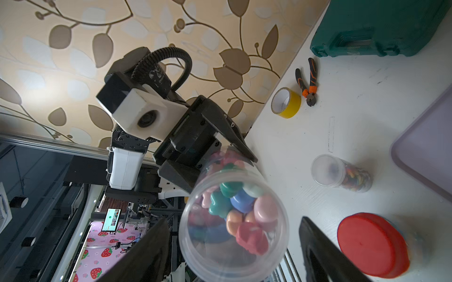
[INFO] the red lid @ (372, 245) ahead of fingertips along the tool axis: 6.2 cm.
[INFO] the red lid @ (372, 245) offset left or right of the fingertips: 18.1 cm right.
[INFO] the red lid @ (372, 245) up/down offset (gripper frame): 11.7 cm down.
